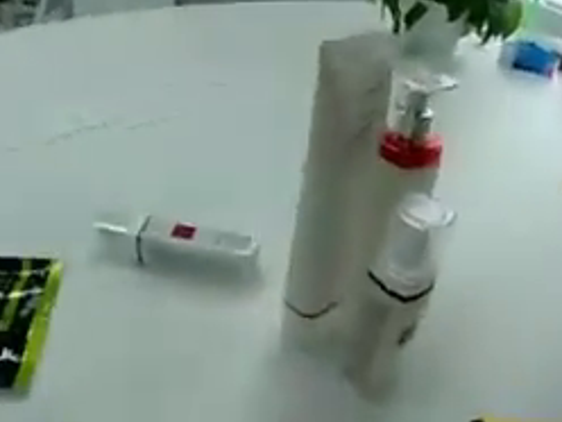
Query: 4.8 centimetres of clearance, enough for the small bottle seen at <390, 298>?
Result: Yep.
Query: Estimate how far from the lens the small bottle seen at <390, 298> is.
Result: 22.5 centimetres.
